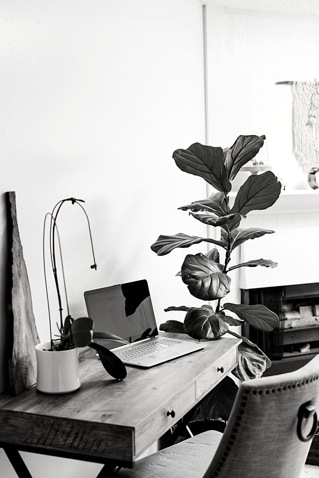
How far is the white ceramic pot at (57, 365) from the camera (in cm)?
130.9
